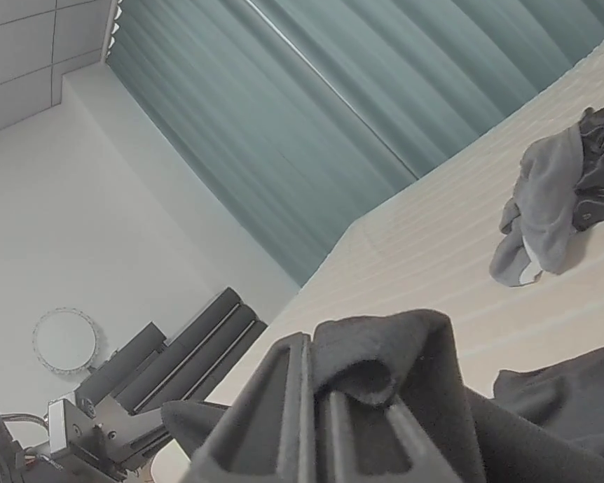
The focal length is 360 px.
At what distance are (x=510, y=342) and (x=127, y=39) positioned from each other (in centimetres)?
331.0

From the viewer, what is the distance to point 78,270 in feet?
8.790

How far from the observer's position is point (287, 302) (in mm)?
3115

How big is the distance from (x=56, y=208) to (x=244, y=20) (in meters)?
2.190

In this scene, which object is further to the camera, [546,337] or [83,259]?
[83,259]

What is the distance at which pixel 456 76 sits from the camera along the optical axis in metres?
1.474

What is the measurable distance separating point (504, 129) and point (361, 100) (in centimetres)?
88.0

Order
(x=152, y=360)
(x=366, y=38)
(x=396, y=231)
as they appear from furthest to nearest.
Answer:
(x=152, y=360) > (x=366, y=38) > (x=396, y=231)

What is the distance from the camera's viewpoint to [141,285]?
2.900 meters

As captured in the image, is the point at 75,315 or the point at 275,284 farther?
the point at 275,284

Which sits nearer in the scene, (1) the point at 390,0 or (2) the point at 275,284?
(1) the point at 390,0

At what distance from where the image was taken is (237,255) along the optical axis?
3.063 m

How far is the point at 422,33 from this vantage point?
4.669 ft

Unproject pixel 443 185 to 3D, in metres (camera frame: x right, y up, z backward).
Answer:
(0.506, 0.185, -1.231)

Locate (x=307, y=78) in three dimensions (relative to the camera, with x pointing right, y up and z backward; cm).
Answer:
(2.9, 91.3, -190.8)

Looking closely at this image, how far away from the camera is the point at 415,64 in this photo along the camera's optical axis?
1539 mm

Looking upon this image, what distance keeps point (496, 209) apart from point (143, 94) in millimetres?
3070

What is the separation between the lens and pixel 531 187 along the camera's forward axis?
500mm

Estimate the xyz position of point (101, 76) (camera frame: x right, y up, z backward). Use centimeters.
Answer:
(-189.2, 144.1, -285.9)

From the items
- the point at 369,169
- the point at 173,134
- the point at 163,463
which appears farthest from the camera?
the point at 173,134

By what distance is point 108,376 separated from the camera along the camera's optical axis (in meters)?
2.293

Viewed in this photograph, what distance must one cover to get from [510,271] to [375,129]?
4.883 ft

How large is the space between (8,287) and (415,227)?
288.9cm
